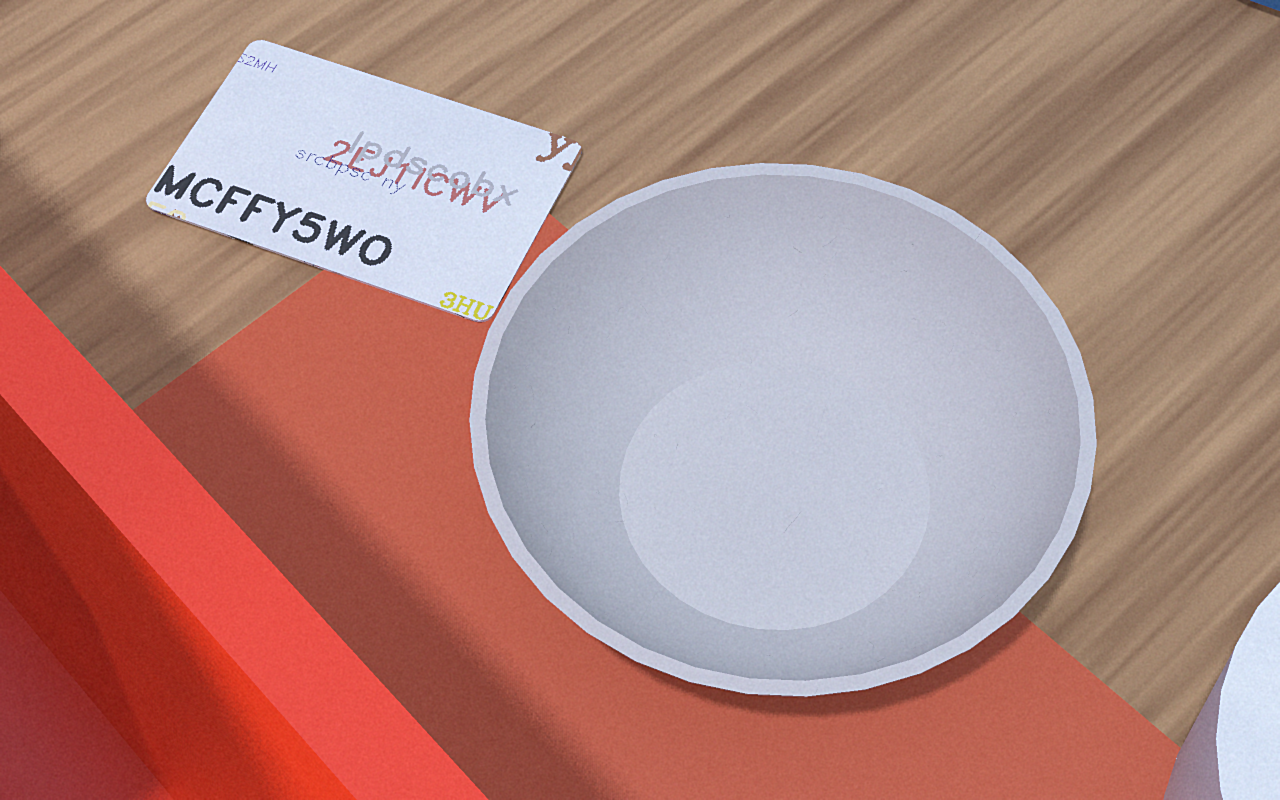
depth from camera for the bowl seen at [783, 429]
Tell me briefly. Approximately 440 millimetres.
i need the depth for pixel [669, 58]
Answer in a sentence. It's 502 millimetres away.
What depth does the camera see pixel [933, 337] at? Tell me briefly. About 439 millimetres.
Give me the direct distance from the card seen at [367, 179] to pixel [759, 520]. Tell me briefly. ~125 millimetres
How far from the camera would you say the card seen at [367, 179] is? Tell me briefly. Looks like 480 millimetres.
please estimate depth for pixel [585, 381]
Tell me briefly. 435 millimetres from the camera.
